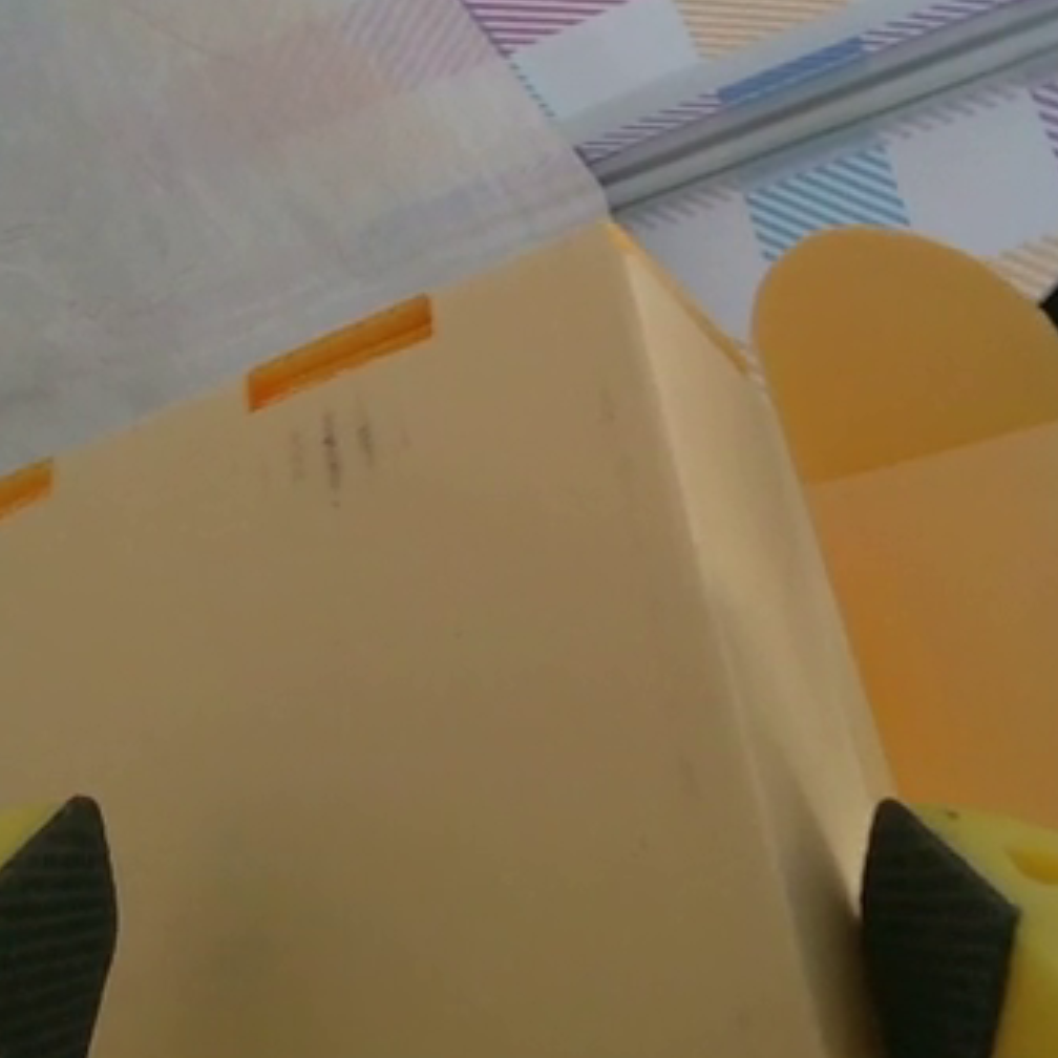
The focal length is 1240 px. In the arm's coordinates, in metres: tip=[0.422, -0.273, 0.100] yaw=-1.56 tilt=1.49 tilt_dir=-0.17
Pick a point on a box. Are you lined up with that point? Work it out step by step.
Box: pixel (426, 643)
Where the gripper would land if lowered vertically: (487, 871)
Error right in the picture: about -0.008 m
Error up in the picture: about 0.017 m
Picture right, in the arm's axes = (cos(yaw), sin(yaw)) = (cos(-1.56), sin(-1.56)) = (0.011, -1.000)
Picture up, in the arm's axes = (-sin(yaw), cos(yaw)) = (1.000, 0.011)
Move = error right * picture right + error up * picture up = -0.008 * (0.011, -1.000) + 0.017 * (1.000, 0.011) = (0.017, 0.008) m
New position = tip + move = (0.422, -0.273) + (0.017, 0.008) = (0.439, -0.265) m
Length of the move = sqrt(0.017^2 + 0.008^2) = 0.019 m
Lined up (within 0.02 m)? 0.019 < 0.02, so yes
